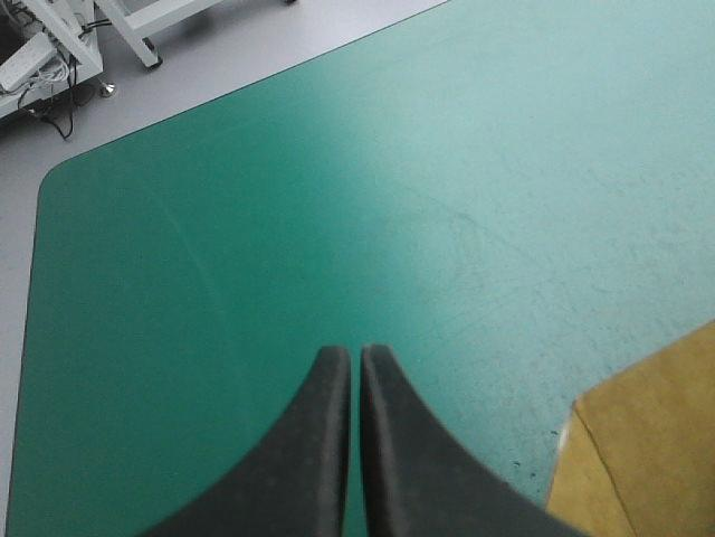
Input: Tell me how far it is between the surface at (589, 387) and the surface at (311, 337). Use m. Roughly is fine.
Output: Around 0.18 meters, point to point.
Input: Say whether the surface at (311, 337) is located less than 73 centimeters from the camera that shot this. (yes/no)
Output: yes
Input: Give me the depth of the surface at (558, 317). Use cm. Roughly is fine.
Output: The camera is 35 centimeters from the surface at (558, 317).
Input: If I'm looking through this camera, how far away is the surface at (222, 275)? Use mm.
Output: Around 427 millimeters.
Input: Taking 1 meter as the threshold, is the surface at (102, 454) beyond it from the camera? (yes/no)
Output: no
